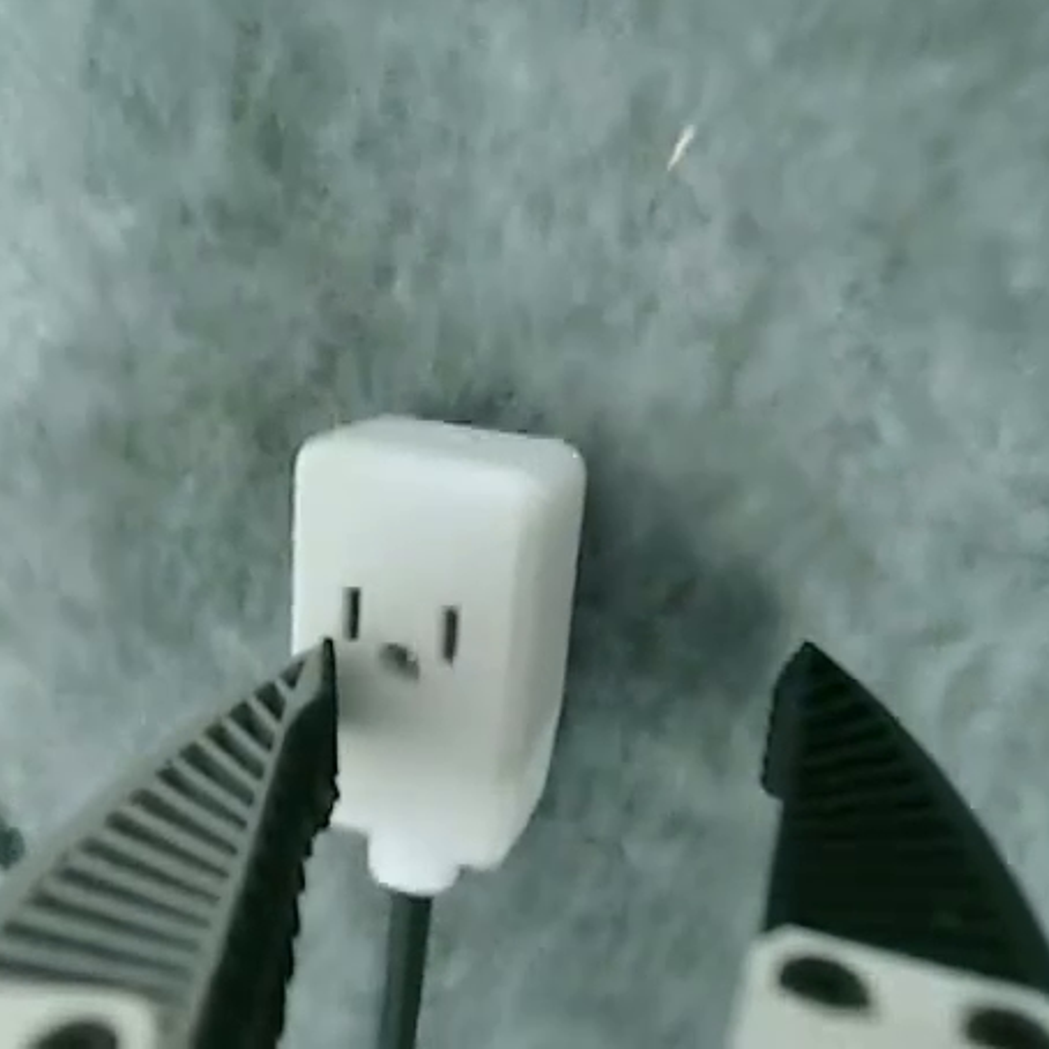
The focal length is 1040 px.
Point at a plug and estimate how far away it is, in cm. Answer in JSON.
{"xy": [435, 530], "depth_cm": 11.0}
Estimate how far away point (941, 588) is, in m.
0.122
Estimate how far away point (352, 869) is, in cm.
14.7
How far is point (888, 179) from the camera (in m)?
0.118
